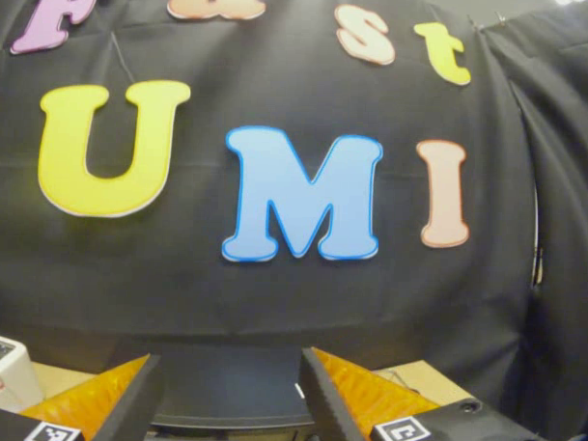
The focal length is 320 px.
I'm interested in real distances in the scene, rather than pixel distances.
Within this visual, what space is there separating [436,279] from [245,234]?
21.16 inches

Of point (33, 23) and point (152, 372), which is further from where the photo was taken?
point (33, 23)

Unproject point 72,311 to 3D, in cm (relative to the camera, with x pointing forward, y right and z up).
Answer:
(52.0, -47.1, -23.4)

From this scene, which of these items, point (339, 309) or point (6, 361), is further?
point (339, 309)

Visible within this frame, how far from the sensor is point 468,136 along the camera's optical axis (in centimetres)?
81.7

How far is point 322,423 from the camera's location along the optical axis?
0.308 feet

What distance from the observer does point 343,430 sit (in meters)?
0.074

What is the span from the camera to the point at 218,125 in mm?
620

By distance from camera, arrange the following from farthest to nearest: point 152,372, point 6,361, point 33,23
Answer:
1. point 33,23
2. point 6,361
3. point 152,372

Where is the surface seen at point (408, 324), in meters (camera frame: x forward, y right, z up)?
(0.756, 0.325, -0.312)

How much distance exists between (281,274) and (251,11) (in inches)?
30.21

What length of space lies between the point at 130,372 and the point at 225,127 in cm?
60.4

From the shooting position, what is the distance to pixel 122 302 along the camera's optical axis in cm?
55.4

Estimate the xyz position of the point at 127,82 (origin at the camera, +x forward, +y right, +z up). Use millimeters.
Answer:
(560, -358, 363)

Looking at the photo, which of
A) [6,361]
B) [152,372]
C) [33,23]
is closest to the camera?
[152,372]

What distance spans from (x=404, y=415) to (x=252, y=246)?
57.1 cm

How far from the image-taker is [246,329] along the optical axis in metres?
0.634

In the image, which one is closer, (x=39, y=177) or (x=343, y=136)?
(x=39, y=177)

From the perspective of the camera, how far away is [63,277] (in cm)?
51.1

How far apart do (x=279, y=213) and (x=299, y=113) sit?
268mm

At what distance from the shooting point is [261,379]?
42.0 cm

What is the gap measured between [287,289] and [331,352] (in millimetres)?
234

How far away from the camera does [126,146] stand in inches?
22.29
